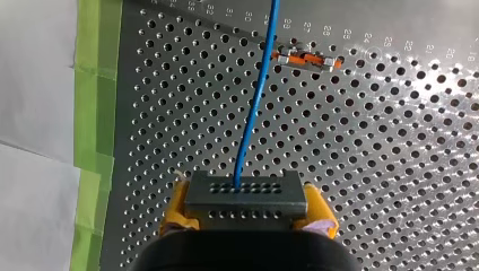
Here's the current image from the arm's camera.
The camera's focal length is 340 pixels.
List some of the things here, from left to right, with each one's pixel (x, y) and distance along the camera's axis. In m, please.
- white paper sheet: [37, 37]; 0.383 m
- white paper sheet: [38, 194]; 0.447 m
- green tape: [98, 29]; 0.370 m
- orange metal clip: [303, 59]; 0.198 m

